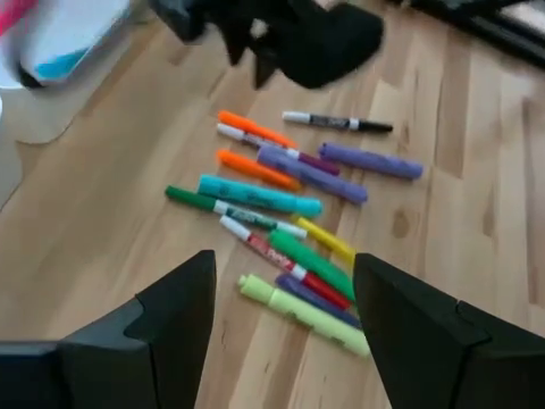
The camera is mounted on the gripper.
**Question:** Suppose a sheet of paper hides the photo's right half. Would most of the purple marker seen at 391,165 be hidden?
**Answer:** Yes.

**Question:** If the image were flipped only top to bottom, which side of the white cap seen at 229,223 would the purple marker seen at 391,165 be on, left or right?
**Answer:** Right.

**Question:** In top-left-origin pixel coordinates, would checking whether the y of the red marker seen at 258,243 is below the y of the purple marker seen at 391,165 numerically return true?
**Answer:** No.

